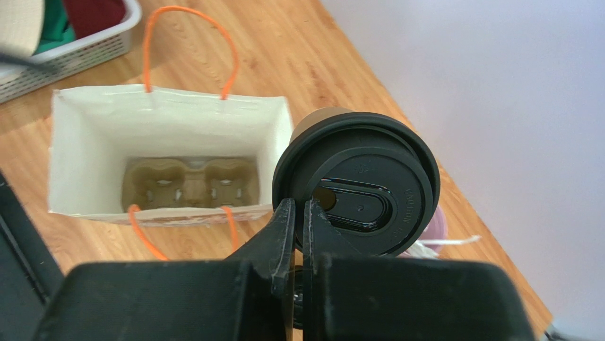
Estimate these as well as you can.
How far does the bag at (170, 121) lie from the point of view of this shot? Roughly is fine. Don't use digits.
Answer: Thirty-five centimetres.
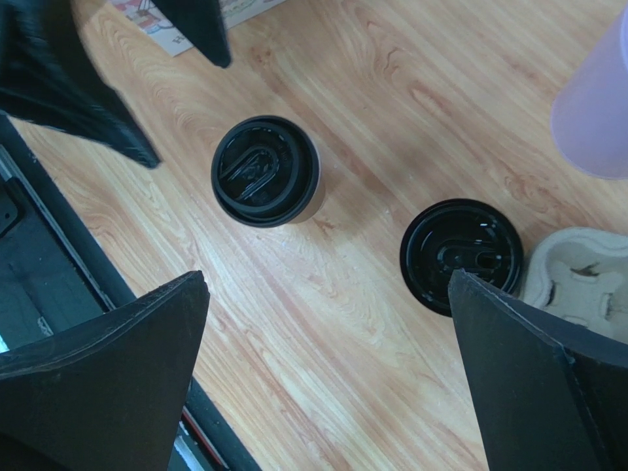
How far does point (445, 286) lie from the point of view of this shot? Roughly is fine. Don't use digits.
Answer: Thirty-two centimetres.
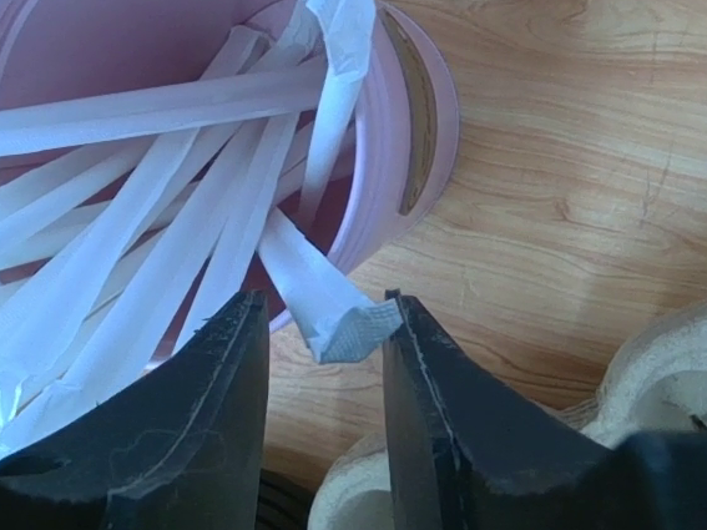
How far does point (39, 464) lie from the point of view of this shot? Roughly is fine. Don't use digits.
Answer: Seven centimetres.
